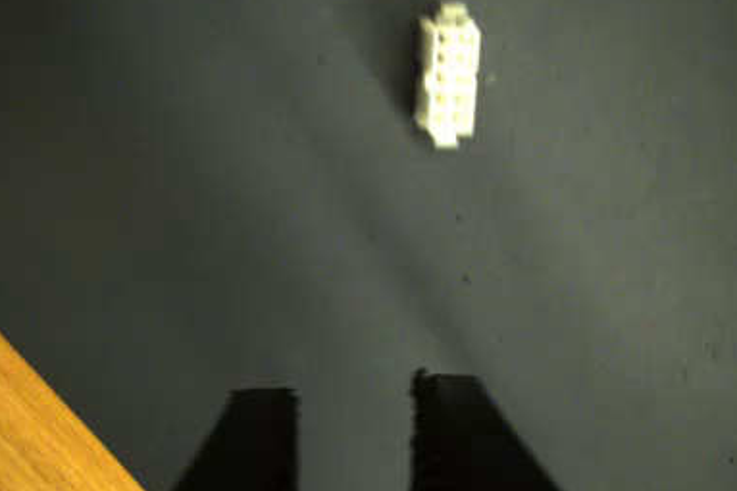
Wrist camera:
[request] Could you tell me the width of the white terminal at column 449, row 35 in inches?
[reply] Around 0.5 inches, I'd say.
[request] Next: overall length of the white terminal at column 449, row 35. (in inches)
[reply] I make the white terminal at column 449, row 35 about 1.3 inches.
